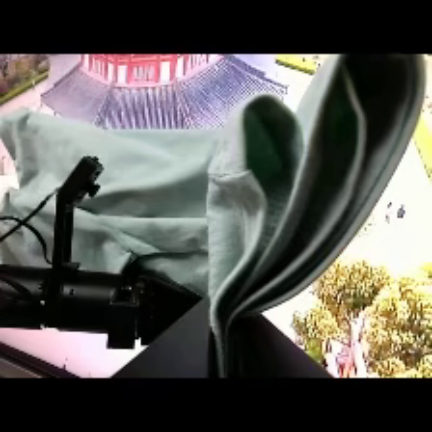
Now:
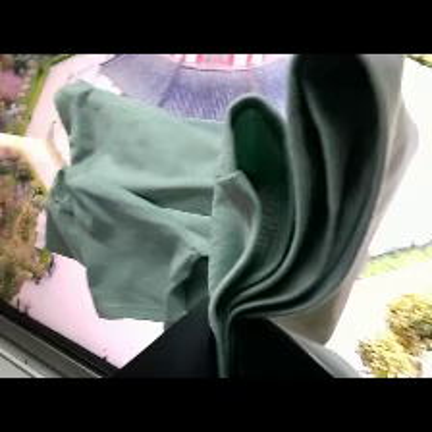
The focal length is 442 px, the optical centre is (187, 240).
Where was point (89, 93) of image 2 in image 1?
[28, 117]
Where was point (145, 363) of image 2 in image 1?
on the gripper
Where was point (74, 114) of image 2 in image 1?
[16, 139]
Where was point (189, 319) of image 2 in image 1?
on the gripper
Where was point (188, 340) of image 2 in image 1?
on the gripper
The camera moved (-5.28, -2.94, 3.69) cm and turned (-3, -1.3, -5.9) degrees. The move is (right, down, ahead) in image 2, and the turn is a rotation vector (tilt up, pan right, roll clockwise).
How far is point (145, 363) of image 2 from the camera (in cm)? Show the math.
In image 1: it moves with the camera, so can't triangulate
Depth by eye ≈ 11.0 cm
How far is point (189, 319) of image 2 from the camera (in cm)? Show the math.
In image 1: it moves with the camera, so can't triangulate
Depth by eye ≈ 13.9 cm
